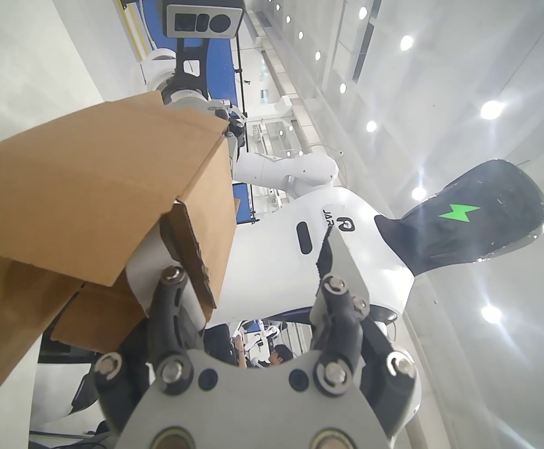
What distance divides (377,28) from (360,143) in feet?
7.189

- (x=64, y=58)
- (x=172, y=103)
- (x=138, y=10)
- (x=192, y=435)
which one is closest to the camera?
(x=192, y=435)

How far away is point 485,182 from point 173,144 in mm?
505

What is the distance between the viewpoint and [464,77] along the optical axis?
3.136 meters

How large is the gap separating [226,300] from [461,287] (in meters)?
4.460

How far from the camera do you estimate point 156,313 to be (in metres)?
0.069

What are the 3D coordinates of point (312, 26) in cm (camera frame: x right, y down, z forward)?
(106.6, -515.9, 548.3)

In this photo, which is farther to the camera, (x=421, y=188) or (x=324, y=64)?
(x=324, y=64)

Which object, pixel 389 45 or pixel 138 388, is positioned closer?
pixel 138 388

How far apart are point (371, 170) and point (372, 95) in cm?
156.8

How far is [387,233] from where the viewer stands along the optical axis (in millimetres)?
429

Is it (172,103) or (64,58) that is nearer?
(172,103)

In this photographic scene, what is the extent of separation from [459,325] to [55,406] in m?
4.927

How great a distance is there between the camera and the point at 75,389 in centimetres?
52.5

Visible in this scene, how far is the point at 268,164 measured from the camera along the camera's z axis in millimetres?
577

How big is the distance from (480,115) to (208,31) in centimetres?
446.3

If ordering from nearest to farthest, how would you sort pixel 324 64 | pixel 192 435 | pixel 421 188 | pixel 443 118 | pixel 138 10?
1. pixel 192 435
2. pixel 138 10
3. pixel 443 118
4. pixel 421 188
5. pixel 324 64

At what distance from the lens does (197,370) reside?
5.7cm

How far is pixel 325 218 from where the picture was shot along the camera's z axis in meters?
0.406

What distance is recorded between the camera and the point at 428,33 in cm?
341.0

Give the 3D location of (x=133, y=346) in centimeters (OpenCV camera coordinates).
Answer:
(-4.8, 4.2, 6.7)

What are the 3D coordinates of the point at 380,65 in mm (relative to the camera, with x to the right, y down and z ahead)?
(2185, -3199, 4312)

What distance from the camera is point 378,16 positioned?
4.072 m
